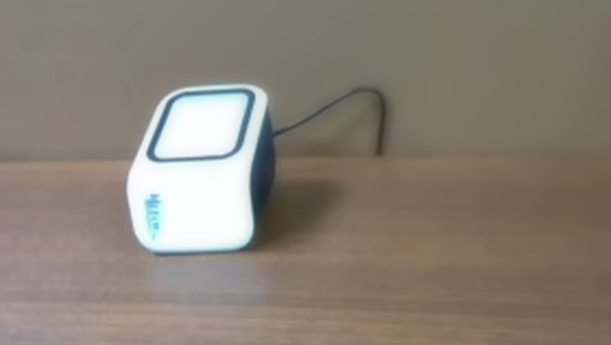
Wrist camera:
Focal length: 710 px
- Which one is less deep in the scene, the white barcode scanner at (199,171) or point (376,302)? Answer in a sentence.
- Point (376,302) is closer.
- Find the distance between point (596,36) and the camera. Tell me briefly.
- Around 21.3 in.
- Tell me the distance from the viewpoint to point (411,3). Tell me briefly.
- Around 22.6 in.
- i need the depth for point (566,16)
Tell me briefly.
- Around 21.3 in.
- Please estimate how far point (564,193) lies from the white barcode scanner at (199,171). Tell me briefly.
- About 10.6 in.
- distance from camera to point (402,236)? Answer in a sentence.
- It's 19.7 in away.
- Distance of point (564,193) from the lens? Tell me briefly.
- Somewhere near 20.5 in.
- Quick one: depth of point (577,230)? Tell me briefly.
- Roughly 18.6 in from the viewpoint.
